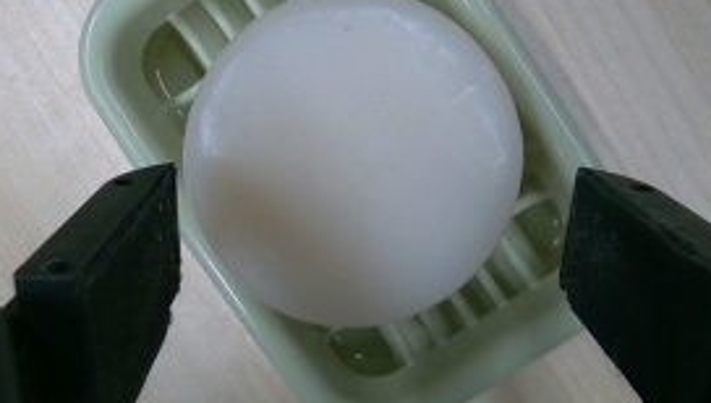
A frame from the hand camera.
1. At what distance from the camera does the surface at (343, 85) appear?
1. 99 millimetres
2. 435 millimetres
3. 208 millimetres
1. 99 millimetres
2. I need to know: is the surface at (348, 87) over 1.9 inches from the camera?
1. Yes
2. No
1. Yes
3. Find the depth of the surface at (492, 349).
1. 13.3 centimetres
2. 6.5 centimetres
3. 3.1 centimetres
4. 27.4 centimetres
1. 13.3 centimetres
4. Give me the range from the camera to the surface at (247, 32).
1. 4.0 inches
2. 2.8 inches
1. 4.0 inches
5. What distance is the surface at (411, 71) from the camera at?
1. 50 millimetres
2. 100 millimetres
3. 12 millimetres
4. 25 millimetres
2. 100 millimetres
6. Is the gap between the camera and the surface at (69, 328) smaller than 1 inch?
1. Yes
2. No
2. No
